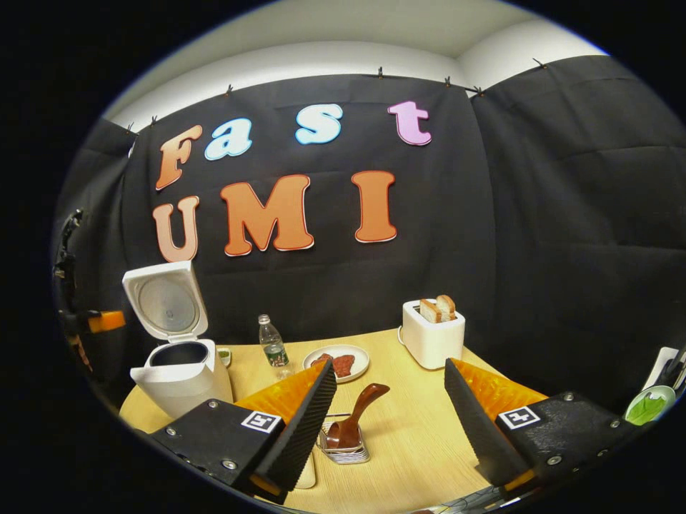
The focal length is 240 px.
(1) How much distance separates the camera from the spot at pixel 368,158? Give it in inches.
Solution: about 31.9 in
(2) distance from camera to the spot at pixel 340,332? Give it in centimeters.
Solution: about 88.9 cm
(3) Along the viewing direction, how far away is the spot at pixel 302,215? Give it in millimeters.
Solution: about 821 mm
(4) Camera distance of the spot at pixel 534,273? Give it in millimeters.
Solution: about 620 mm
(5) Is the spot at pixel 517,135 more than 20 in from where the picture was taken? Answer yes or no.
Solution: yes
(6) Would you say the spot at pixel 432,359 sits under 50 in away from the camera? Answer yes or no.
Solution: yes
